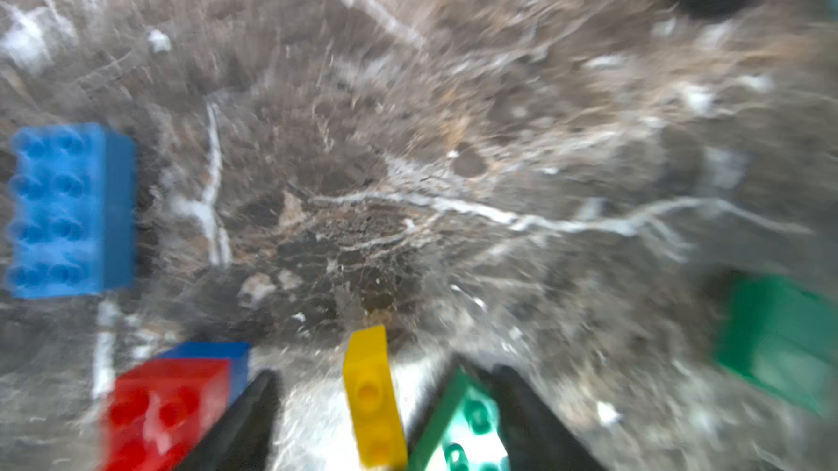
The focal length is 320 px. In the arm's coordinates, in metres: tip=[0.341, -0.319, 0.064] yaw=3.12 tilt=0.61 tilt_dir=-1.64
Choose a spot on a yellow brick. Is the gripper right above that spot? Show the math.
Yellow brick: pixel (372, 397)
Going straight down, the gripper lands at: (381, 369)
Gap right in the picture ~ -0.003 m
Gap up in the picture ~ -0.008 m
Picture right, in the arm's axes = (cos(yaw), sin(yaw)) = (cos(3.12), sin(3.12)) = (-1.000, 0.022)
Picture up, in the arm's axes = (-sin(yaw), cos(yaw)) = (-0.022, -1.000)
Move = gap right * picture right + gap up * picture up = -0.003 * (-1.000, 0.022) + (-0.008) * (-0.022, -1.000) = (0.003, 0.008) m
Target = tip + move = (0.341, -0.319) + (0.003, 0.008) = (0.344, -0.311) m
Distance to move = sqrt(0.003**2 + 0.008**2) = 0.009 m
Lined up (within 0.02 m)? 0.009 < 0.02, so yes
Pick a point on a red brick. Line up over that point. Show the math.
Red brick: pixel (159, 406)
Going straight down, the gripper lands at: (381, 369)
Gap right in the picture ~ -0.072 m
Gap up in the picture ~ -0.011 m
Picture right, in the arm's axes = (cos(yaw), sin(yaw)) = (cos(3.12), sin(3.12)) = (-1.000, 0.022)
Picture up, in the arm's axes = (-sin(yaw), cos(yaw)) = (-0.022, -1.000)
Move = gap right * picture right + gap up * picture up = -0.072 * (-1.000, 0.022) + (-0.011) * (-0.022, -1.000) = (0.072, 0.009) m
Target = tip + move = (0.341, -0.319) + (0.072, 0.009) = (0.413, -0.310) m
Distance to move = sqrt(0.072**2 + 0.009**2) = 0.073 m
Already lined up (within 0.02 m)? 0.073 >= 0.02, so no
